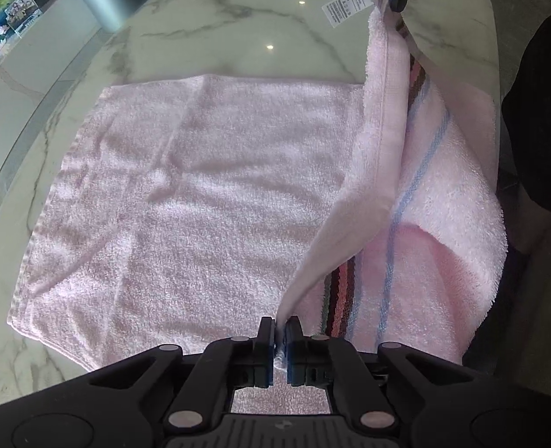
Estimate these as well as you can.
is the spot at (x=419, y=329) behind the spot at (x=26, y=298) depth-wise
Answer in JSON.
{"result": false}
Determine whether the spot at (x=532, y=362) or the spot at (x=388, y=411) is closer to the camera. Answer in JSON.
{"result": "spot at (x=388, y=411)"}
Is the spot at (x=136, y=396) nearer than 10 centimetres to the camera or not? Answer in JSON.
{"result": true}
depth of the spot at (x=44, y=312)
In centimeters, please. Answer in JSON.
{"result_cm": 27.1}
